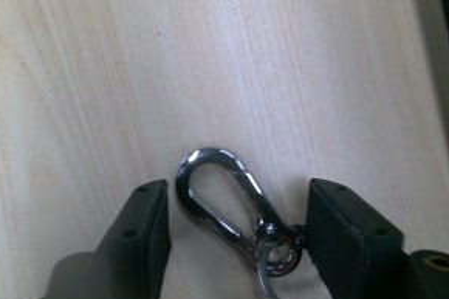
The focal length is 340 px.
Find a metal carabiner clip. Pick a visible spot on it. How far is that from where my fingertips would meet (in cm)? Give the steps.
Where the fingertips would meet: at (235, 205), depth ≈ 11.2 cm
Metal carabiner clip: at (271, 233), depth ≈ 10.9 cm
Ahead = object depth − fingertip depth = 10.9 − 11.2 = -0.3 cm
Right of the fingertips ≈ 1.2 cm
Down from the fingertips ≈ 0.9 cm
Total distance = √(ahead² + right² + down²) = √((-0.3)² + 1.2² + 0.9²) = 1.5 cm
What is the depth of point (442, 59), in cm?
10.8
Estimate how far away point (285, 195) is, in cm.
11.1
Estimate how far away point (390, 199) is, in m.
0.111
